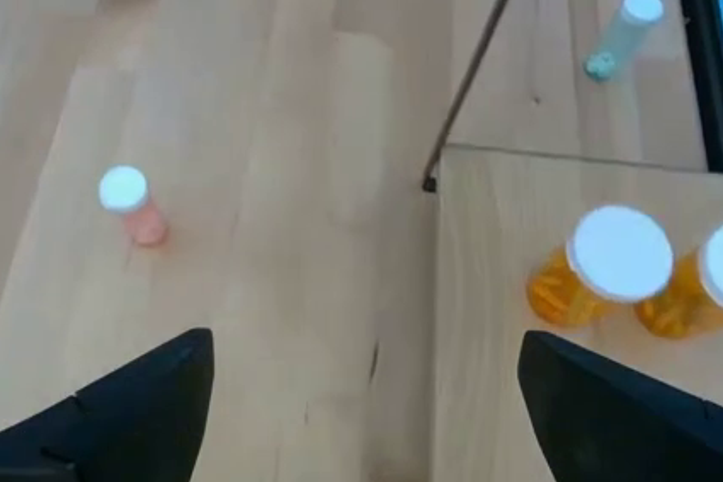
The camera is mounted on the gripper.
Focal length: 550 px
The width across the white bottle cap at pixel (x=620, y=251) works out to 1.8 inches.
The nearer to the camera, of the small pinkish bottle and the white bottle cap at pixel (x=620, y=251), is the white bottle cap.
